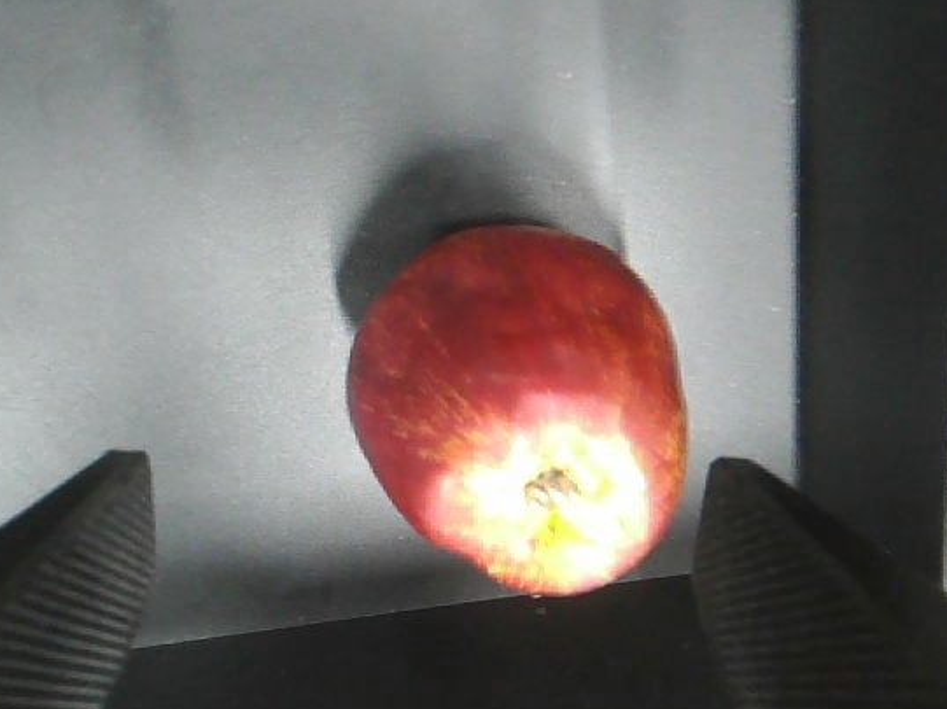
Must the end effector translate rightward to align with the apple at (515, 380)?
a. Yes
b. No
a. Yes
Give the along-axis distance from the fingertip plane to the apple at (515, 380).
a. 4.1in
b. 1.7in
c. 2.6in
b. 1.7in
